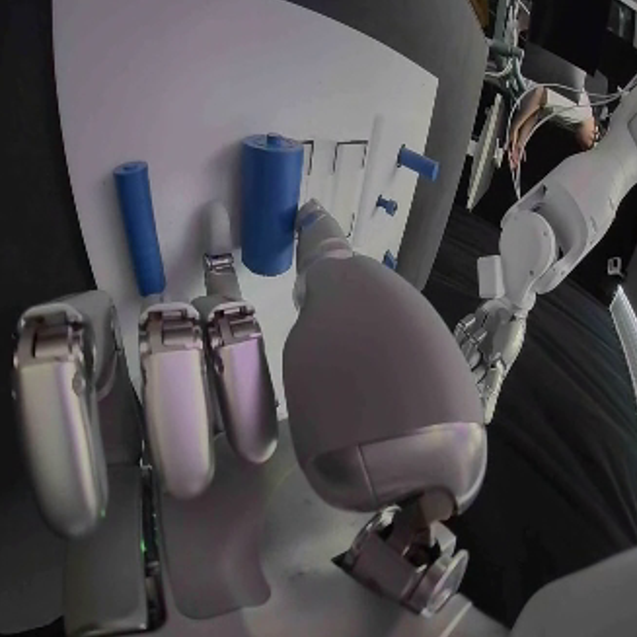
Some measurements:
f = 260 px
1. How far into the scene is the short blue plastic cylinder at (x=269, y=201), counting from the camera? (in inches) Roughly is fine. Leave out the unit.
5
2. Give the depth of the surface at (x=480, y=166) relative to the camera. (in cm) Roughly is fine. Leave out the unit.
138
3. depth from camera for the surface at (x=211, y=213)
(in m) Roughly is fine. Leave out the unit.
0.13
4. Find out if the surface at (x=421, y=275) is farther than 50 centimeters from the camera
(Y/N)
Y
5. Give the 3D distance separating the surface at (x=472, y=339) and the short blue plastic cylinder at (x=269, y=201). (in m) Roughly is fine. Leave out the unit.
0.36
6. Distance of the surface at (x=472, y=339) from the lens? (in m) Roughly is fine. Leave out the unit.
0.36
